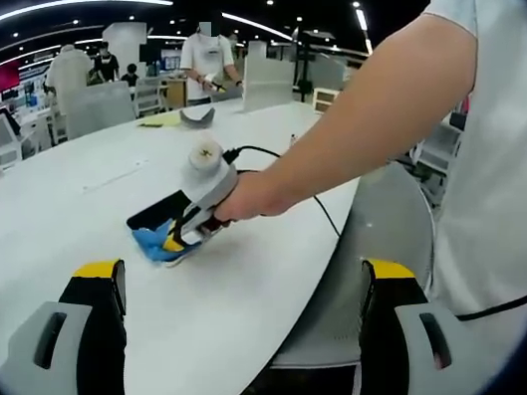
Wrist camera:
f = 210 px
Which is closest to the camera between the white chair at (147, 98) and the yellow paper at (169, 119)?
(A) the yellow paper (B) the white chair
A
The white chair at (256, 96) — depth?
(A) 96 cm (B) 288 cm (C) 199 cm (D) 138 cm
D
